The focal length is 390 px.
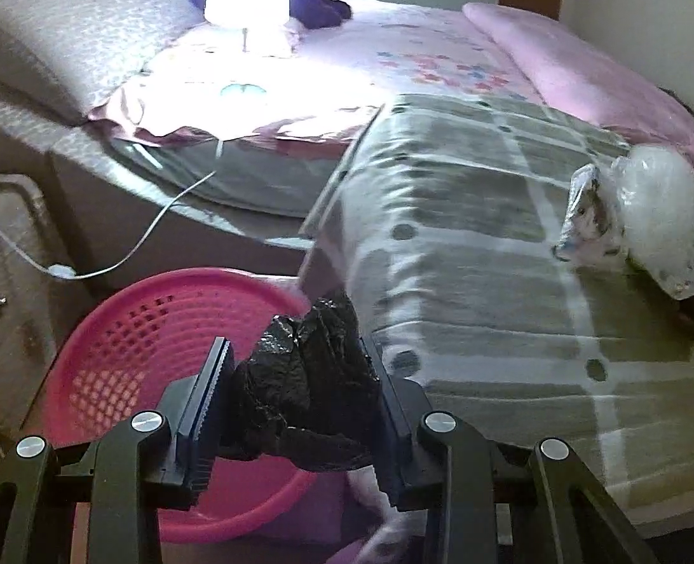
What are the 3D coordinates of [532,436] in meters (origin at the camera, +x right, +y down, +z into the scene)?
(0.096, 0.079, 0.174)

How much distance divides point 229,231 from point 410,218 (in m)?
0.53

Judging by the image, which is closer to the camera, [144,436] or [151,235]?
[144,436]

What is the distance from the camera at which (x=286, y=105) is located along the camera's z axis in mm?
746

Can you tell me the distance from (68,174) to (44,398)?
538 millimetres

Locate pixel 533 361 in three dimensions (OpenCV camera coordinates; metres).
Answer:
(0.108, 0.046, 0.204)

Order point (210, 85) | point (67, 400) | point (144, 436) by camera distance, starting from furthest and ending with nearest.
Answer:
point (210, 85) > point (67, 400) > point (144, 436)

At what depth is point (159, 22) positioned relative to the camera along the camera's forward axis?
2.894ft

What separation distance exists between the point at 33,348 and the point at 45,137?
476 mm

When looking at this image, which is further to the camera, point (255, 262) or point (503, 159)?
point (255, 262)

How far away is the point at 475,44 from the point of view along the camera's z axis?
1.27m

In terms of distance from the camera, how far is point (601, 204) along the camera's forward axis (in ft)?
0.79

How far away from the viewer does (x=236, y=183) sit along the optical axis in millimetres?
727

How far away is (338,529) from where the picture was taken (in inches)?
12.90

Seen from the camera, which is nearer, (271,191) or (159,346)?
(159,346)

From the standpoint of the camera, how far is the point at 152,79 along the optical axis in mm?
770

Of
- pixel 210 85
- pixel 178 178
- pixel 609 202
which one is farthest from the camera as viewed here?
pixel 210 85

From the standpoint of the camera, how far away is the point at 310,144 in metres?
0.69

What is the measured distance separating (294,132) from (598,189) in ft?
1.88

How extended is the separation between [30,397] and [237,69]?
96.1 centimetres

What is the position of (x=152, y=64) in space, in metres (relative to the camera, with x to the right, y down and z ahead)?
(-0.493, -0.567, 0.816)

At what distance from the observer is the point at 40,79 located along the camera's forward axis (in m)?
0.56

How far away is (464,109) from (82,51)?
827 millimetres
